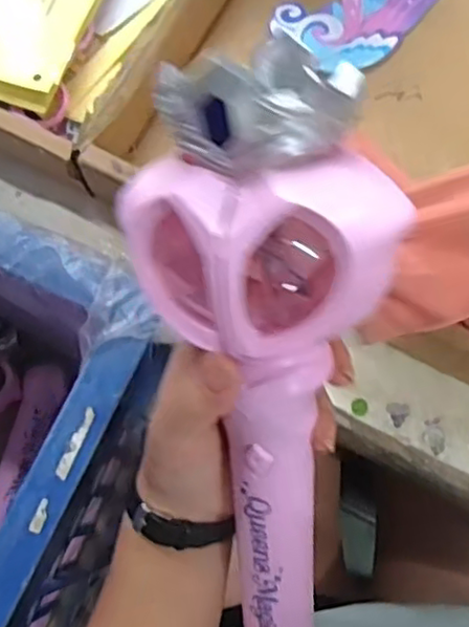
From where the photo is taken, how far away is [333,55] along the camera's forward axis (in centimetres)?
49.2

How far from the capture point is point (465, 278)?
11.96 inches

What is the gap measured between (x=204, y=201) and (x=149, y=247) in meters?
0.033

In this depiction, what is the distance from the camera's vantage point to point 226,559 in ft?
1.143

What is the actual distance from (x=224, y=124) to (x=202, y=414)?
10.8 cm

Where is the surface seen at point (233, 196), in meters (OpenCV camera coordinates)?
(0.000, -0.038, 0.231)

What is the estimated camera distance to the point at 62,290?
0.359 m

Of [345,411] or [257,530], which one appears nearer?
[257,530]

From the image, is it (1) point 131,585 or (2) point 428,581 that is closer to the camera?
(1) point 131,585

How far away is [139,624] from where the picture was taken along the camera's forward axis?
0.331 meters

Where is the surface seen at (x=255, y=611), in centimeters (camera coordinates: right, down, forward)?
(1.1, 14.7, 33.6)

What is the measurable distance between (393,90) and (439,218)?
227 millimetres

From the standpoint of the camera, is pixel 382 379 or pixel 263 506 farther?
pixel 382 379

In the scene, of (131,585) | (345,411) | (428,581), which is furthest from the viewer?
(428,581)

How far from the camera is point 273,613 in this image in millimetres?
331

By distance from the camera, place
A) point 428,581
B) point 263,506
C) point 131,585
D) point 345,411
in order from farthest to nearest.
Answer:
point 428,581 → point 345,411 → point 131,585 → point 263,506

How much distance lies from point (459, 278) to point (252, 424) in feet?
0.370

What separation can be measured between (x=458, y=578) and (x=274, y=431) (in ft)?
1.167

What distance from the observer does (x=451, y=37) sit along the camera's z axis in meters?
0.510

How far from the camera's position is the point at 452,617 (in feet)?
1.601

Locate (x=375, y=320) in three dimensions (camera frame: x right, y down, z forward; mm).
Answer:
(69, 4, 337)

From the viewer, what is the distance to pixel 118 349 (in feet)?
1.161
